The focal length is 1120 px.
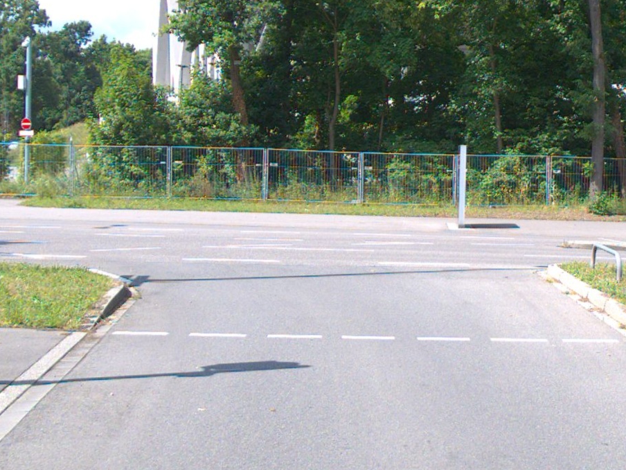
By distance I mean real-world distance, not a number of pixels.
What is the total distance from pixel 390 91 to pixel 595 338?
35.8 metres

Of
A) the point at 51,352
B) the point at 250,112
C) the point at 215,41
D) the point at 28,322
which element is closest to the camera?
the point at 51,352

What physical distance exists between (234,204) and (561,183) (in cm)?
1285

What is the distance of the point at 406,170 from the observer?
4286 centimetres

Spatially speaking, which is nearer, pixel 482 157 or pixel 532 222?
pixel 532 222

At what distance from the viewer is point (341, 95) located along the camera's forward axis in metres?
45.2

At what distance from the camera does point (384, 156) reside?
4402 centimetres

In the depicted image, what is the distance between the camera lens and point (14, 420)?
275 inches

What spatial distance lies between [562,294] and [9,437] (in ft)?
27.9

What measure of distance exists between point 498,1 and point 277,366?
29502 mm

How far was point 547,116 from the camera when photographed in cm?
4223

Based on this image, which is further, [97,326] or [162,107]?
[162,107]

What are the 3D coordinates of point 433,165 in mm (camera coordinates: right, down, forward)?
(4565, -2532, 42482)

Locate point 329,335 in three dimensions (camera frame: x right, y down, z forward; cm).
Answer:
(16, 89, 1050)

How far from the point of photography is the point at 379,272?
628 inches

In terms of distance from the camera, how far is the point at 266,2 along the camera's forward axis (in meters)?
42.6

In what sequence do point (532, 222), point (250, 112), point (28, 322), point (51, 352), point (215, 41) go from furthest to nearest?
point (250, 112) > point (215, 41) > point (532, 222) > point (28, 322) > point (51, 352)

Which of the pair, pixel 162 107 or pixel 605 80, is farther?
pixel 162 107

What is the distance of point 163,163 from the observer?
41656mm

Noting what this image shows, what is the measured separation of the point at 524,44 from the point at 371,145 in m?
7.35

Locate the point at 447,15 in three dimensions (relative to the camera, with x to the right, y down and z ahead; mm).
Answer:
(5342, -8362, 44147)

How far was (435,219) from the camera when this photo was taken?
36.6 meters

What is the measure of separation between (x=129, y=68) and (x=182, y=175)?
4780 mm
